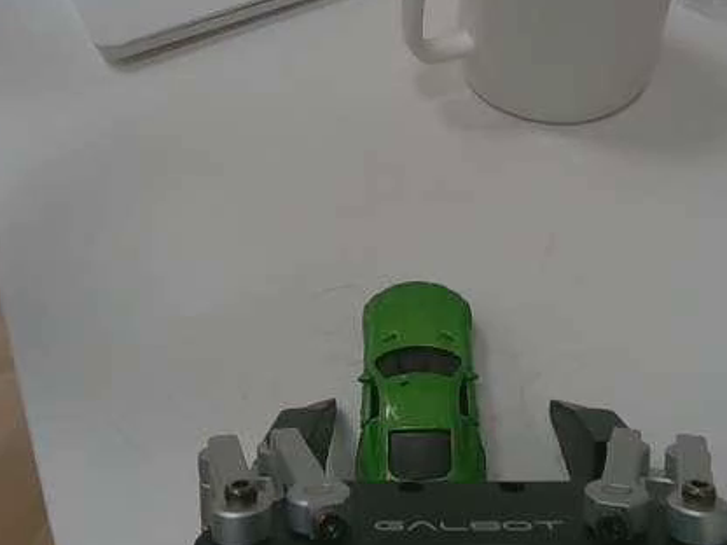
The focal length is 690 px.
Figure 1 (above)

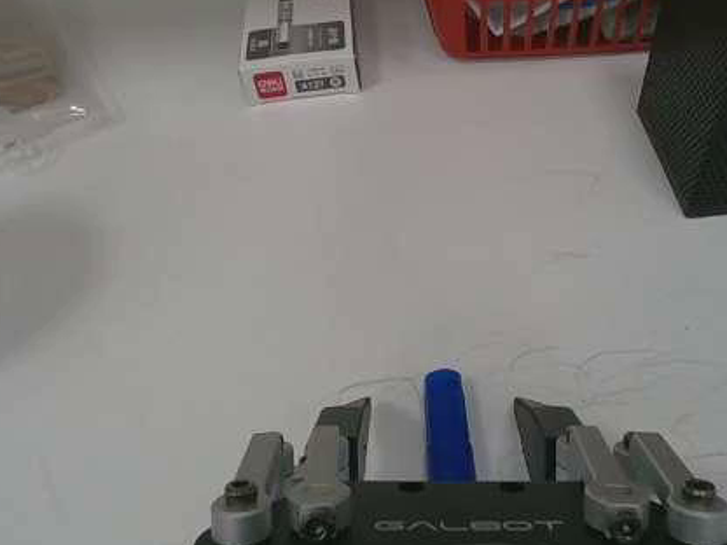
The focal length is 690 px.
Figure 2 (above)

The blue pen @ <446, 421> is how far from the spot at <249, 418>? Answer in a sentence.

Going straight from the spot at <249, 418> to the blue pen @ <446, 421> covers 7.3cm.

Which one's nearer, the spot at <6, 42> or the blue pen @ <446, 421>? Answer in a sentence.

In this photo, of the spot at <6, 42> and the blue pen @ <446, 421>, the one closer to the camera is the blue pen @ <446, 421>.

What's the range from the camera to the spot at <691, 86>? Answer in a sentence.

The estimated depth of the spot at <691, 86> from the camera is 25.3cm.

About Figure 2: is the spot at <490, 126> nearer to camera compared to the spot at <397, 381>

No

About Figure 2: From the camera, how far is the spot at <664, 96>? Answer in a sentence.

The camera is separated from the spot at <664, 96> by 27.9cm.

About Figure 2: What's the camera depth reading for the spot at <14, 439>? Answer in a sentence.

The spot at <14, 439> sits 25.1cm from the camera.

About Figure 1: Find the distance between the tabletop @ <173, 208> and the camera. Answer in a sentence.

Along the camera's viewing axis, the tabletop @ <173, 208> is 29.0cm out.

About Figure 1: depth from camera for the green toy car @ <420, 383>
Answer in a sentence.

From the look of it, the green toy car @ <420, 383> is 21.0cm from the camera.

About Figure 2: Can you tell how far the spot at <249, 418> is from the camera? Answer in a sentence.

The distance between the lens and the spot at <249, 418> is 24.3cm.

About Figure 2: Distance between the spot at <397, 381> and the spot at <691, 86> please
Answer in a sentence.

The segment joining the spot at <397, 381> and the spot at <691, 86> has a length of 15.9cm.

